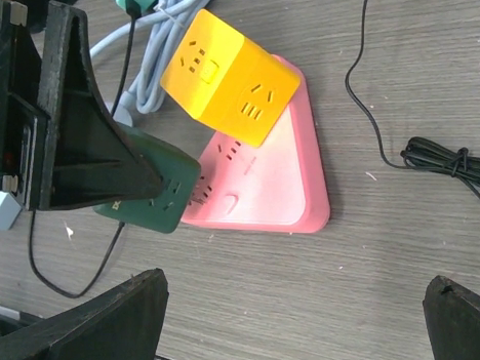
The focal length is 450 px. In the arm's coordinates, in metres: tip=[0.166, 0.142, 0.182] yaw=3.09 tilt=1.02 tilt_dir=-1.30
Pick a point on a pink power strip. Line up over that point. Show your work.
Pink power strip: at (261, 186)
Where the gripper would land: (415, 273)
Offset right in the picture ~ -0.096 m
Offset up in the picture ~ 0.062 m
Picture right, in the arm's axes = (cos(yaw), sin(yaw)) = (cos(3.09), sin(3.09)) = (-0.999, 0.052)
Picture up, in the arm's axes = (-sin(yaw), cos(yaw)) = (-0.052, -0.999)
Move = offset right * picture right + offset up * picture up = -0.096 * (-0.999, 0.052) + 0.062 * (-0.052, -0.999) = (0.093, -0.067) m
Goal = tip + move = (0.166, 0.142) + (0.093, -0.067) = (0.259, 0.075) m
Length of the move = sqrt(0.093**2 + (-0.067)**2) = 0.115 m
Lined up before the move (within 0.02 m)? 0.115 >= 0.02, so no
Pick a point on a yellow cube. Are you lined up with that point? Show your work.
Yellow cube: at (233, 87)
Where the gripper would land: (415, 273)
Offset right in the picture ~ -0.088 m
Offset up in the picture ~ 0.116 m
Picture right, in the arm's axes = (cos(yaw), sin(yaw)) = (cos(3.09), sin(3.09)) = (-0.999, 0.052)
Picture up, in the arm's axes = (-sin(yaw), cos(yaw)) = (-0.052, -0.999)
Move = offset right * picture right + offset up * picture up = -0.088 * (-0.999, 0.052) + 0.116 * (-0.052, -0.999) = (0.082, -0.120) m
Goal = tip + move = (0.166, 0.142) + (0.082, -0.120) = (0.248, 0.022) m
Length of the move = sqrt(0.082**2 + (-0.120)**2) = 0.145 m
Lined up (within 0.02 m)? 0.145 >= 0.02, so no
